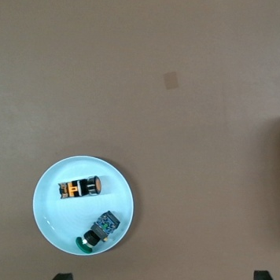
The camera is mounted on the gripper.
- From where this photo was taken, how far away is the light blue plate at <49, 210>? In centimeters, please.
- Maybe 57.5 centimeters.
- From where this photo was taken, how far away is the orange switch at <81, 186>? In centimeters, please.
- Maybe 53.6 centimeters.
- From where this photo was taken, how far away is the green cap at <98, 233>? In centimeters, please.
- Maybe 54.7 centimeters.
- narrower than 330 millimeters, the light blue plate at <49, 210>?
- yes
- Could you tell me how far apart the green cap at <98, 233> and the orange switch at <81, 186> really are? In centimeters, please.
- Best guess: 8.9 centimeters.
